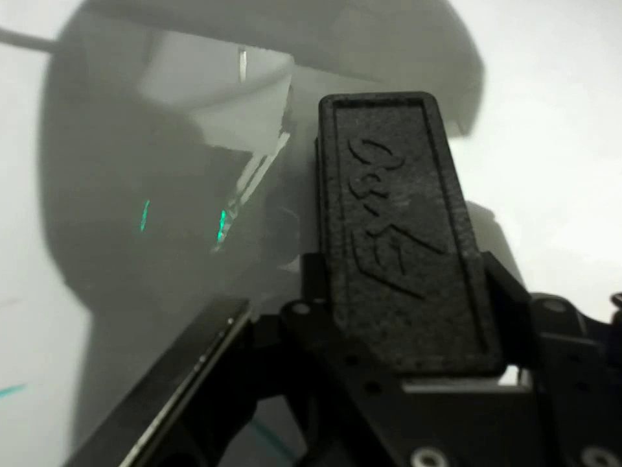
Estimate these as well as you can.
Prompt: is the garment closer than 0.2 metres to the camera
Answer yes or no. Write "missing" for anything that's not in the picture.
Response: missing

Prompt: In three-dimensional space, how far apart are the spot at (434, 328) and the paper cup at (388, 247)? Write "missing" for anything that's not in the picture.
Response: missing

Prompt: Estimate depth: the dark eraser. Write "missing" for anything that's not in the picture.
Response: 0.162 metres

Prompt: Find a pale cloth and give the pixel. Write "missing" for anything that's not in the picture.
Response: missing

